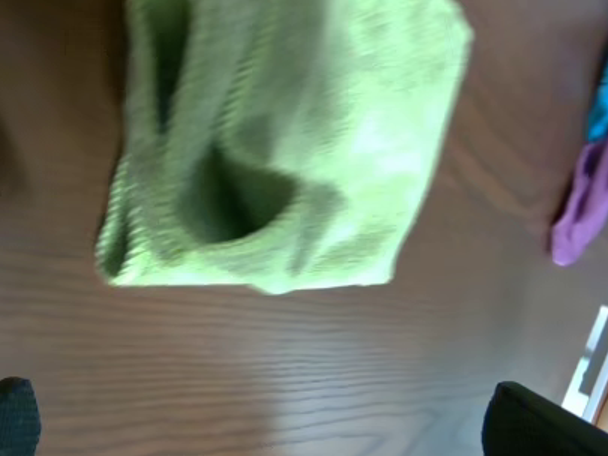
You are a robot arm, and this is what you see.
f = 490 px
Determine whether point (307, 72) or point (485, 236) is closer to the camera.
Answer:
point (307, 72)
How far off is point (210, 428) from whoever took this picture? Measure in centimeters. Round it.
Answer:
roughly 22 centimeters
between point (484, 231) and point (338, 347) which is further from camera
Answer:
point (484, 231)
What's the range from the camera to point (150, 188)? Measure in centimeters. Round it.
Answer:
roughly 12 centimeters
